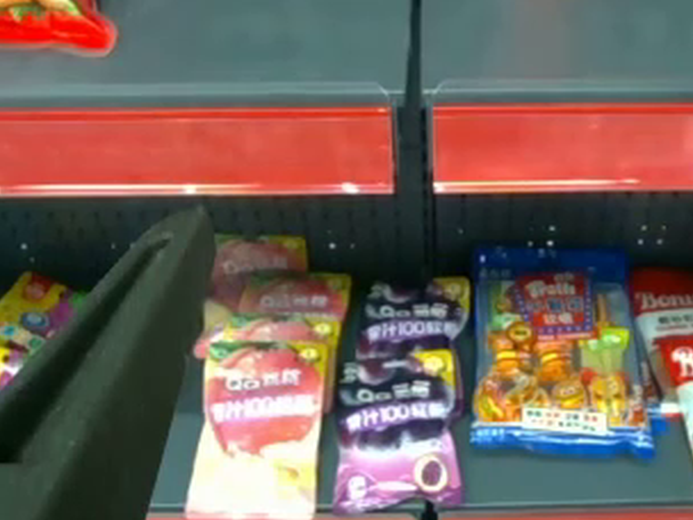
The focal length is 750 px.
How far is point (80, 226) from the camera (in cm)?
79.3
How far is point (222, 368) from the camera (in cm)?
67.9
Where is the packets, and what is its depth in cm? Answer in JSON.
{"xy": [555, 361], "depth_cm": 68.3}
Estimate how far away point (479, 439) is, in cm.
64.2
